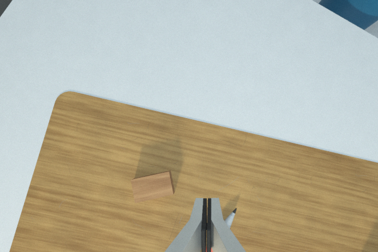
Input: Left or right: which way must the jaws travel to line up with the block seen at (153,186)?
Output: left
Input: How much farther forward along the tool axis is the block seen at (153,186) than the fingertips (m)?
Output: 0.113
